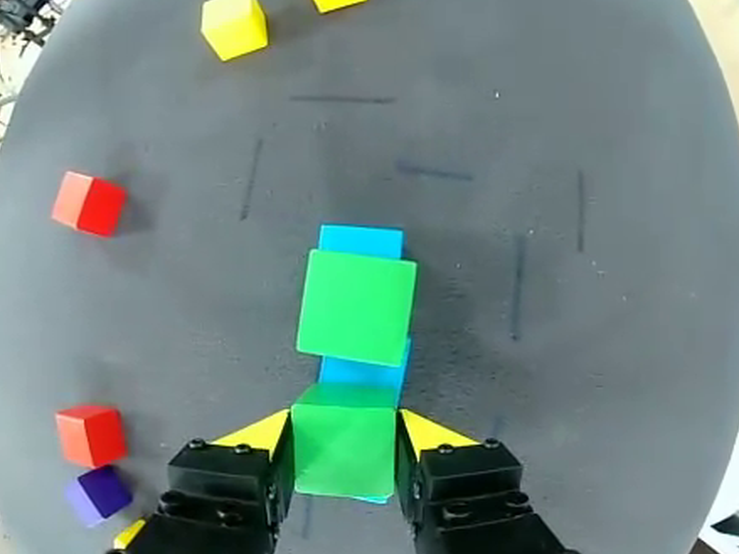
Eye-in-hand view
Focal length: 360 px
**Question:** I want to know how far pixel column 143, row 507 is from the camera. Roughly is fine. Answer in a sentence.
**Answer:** In this image, the depth of pixel column 143, row 507 is roughly 15 centimetres.

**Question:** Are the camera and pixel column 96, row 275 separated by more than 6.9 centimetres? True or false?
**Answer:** true

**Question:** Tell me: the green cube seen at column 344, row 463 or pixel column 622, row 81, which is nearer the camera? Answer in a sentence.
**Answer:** When the green cube seen at column 344, row 463 and pixel column 622, row 81 are compared by distance to the camera, the closer is the green cube seen at column 344, row 463.

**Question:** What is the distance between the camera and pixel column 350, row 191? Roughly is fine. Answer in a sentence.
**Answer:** The range from the camera to pixel column 350, row 191 is 16 centimetres.

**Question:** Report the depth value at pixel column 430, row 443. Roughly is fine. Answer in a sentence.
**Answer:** Pixel column 430, row 443 lies at roughly 8 centimetres from the camera.

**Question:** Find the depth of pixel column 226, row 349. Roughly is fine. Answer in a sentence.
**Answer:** The z-distance from the camera to pixel column 226, row 349 is 16 centimetres.

